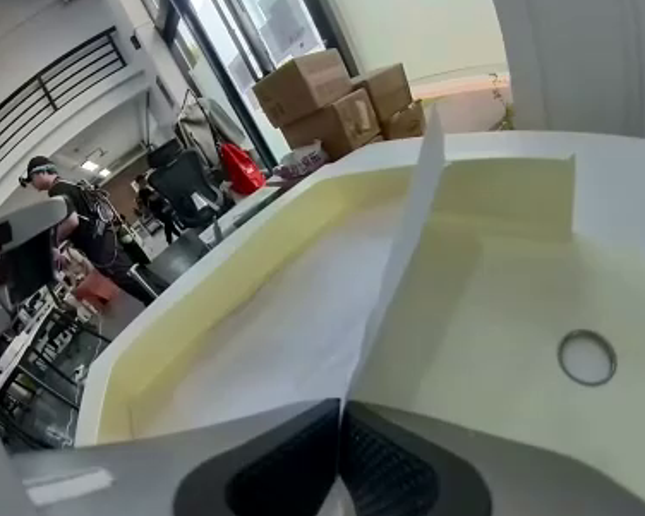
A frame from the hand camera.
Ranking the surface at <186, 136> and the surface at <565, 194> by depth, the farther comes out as the surface at <186, 136>.
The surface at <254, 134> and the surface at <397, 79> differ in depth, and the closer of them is the surface at <397, 79>.
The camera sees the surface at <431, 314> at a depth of 0.139 m.
